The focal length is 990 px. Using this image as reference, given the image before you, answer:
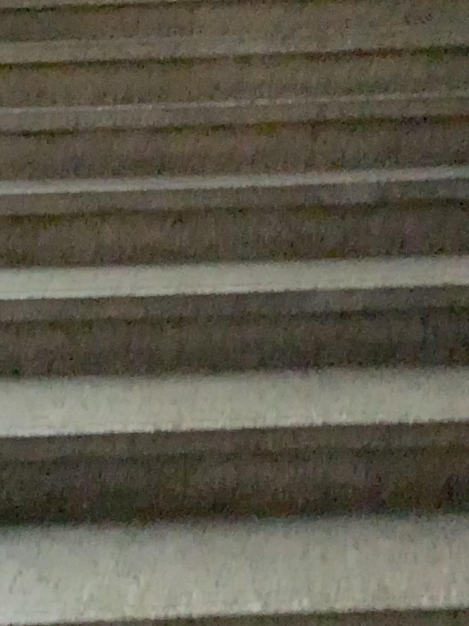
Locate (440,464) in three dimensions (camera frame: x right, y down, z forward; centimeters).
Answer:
(33, 24, 159)

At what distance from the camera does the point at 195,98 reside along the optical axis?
2.50 metres

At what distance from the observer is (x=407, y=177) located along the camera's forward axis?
7.07 ft

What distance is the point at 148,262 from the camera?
2.08 m

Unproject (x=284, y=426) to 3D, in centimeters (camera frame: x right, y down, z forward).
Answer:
(8, 18, 160)

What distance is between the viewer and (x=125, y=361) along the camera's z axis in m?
1.85

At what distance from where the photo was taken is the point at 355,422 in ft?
5.29

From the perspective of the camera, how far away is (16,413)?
166cm

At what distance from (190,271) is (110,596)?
0.79 meters

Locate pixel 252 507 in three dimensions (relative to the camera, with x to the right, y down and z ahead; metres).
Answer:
(0.03, 0.32, 1.61)

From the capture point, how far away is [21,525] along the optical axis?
1.61 metres

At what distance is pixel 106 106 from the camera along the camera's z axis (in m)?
2.47

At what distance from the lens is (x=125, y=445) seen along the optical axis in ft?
5.12
